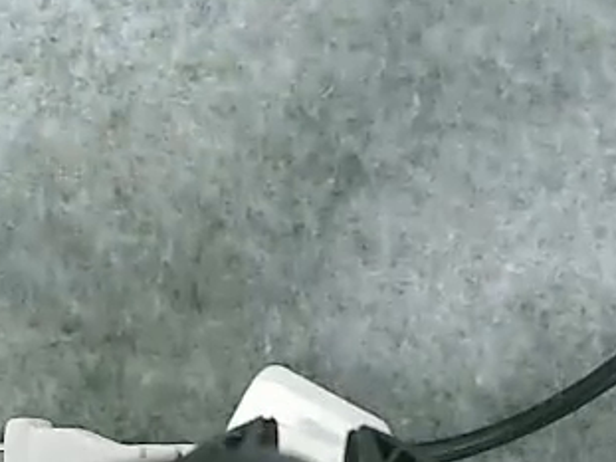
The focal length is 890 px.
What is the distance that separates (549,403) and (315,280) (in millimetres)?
53

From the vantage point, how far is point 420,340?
17.6 cm

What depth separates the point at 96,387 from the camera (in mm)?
188

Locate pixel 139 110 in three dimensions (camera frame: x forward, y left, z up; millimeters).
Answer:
(200, 36, 26)

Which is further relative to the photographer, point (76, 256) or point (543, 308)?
point (76, 256)

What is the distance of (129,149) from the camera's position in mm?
198

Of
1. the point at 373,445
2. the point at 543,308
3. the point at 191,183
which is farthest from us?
the point at 191,183

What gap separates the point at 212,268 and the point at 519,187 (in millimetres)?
65

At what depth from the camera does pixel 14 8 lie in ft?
0.696

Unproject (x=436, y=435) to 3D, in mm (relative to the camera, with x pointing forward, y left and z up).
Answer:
(172, -25, -40)

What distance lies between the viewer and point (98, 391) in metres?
0.187

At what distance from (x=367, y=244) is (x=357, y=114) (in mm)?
28

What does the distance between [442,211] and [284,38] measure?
0.051 metres

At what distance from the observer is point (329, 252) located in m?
0.184

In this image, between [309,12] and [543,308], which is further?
[309,12]

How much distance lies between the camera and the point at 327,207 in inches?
7.33

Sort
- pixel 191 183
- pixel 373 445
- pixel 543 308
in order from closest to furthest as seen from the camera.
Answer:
pixel 373 445 < pixel 543 308 < pixel 191 183

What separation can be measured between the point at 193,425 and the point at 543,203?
0.084 metres

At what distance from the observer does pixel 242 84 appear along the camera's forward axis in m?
0.196

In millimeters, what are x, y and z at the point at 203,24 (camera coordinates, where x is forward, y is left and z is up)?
(201, 23, 44)

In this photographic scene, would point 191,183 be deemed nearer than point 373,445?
No

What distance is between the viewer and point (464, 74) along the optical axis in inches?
7.36

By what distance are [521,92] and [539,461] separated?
75 millimetres
